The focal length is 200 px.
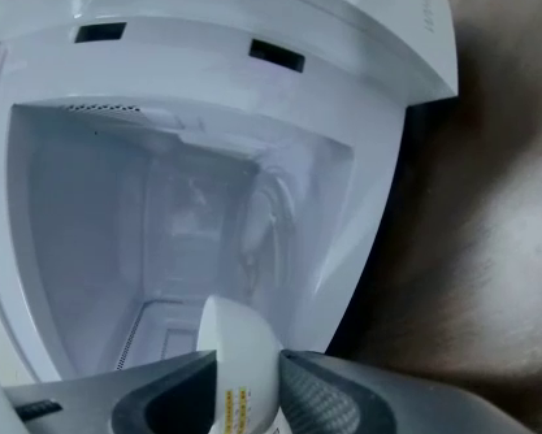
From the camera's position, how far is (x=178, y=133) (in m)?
0.13

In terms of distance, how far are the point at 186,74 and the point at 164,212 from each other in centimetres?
29.0

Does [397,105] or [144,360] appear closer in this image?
[397,105]

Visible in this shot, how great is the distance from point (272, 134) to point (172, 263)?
32.2cm

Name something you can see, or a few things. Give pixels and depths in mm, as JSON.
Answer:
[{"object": "white bowl", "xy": [238, 359], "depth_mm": 82}]

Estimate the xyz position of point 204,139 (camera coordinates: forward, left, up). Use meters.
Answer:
(0.140, 0.048, 0.059)

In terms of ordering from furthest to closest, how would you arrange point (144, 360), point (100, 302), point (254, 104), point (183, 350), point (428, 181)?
1. point (183, 350)
2. point (144, 360)
3. point (100, 302)
4. point (428, 181)
5. point (254, 104)

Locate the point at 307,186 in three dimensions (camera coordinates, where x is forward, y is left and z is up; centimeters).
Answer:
(13.8, -2.5, 2.2)

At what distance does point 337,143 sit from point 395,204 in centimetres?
6.0

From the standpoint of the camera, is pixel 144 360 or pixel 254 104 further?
pixel 144 360

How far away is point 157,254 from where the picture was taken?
32.2cm

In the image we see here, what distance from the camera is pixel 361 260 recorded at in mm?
114

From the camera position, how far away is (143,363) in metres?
0.19

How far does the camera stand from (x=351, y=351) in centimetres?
12.3

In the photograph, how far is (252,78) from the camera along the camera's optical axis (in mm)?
77

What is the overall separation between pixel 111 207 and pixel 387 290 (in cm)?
27.0

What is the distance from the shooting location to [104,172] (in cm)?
15.2

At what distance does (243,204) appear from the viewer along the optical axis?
0.31 m
